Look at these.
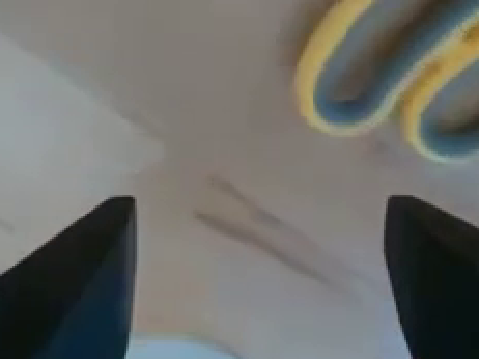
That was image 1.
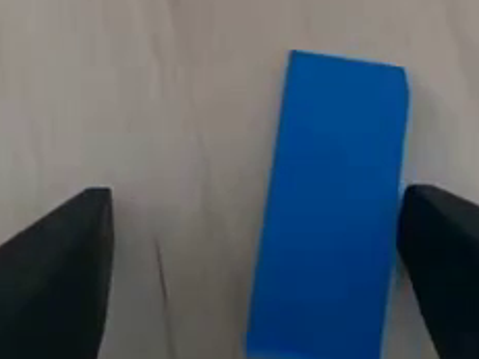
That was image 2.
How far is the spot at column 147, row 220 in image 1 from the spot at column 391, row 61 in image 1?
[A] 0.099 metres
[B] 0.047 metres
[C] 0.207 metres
A
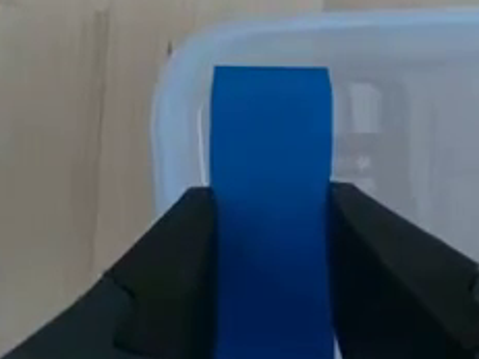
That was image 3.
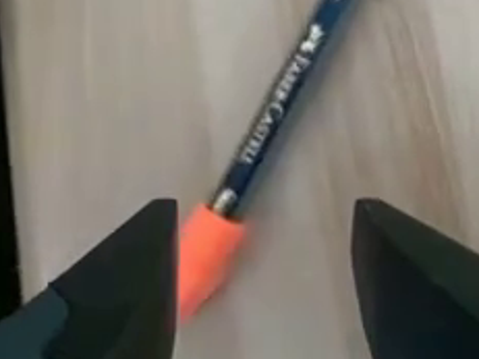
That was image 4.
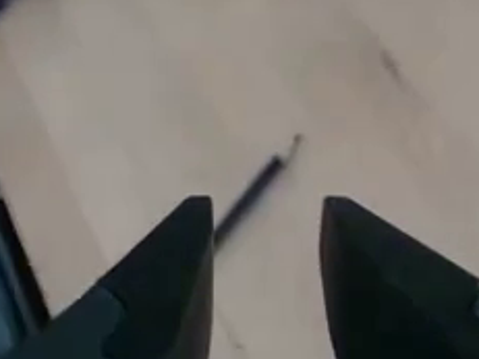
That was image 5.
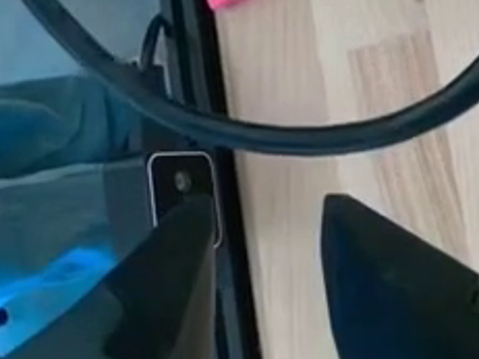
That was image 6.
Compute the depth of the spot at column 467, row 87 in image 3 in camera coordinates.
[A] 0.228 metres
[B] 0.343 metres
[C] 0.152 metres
C
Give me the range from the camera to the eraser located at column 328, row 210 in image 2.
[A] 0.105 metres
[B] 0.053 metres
A
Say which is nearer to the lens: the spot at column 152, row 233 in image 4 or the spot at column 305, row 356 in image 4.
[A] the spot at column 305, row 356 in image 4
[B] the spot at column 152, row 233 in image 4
B
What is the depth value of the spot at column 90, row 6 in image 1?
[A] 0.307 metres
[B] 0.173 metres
B
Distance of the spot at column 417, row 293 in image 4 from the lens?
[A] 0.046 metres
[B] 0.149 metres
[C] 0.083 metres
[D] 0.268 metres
C
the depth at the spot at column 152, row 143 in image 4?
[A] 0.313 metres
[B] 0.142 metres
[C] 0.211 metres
B
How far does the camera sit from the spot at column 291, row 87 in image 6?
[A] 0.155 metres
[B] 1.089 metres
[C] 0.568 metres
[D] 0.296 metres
D
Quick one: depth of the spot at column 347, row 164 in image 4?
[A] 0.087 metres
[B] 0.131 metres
B
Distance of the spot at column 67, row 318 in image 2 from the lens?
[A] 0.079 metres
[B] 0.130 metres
A
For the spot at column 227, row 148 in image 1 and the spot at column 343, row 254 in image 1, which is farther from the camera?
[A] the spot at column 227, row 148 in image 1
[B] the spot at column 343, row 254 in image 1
B
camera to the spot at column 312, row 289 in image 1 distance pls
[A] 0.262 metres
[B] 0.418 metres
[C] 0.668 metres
A
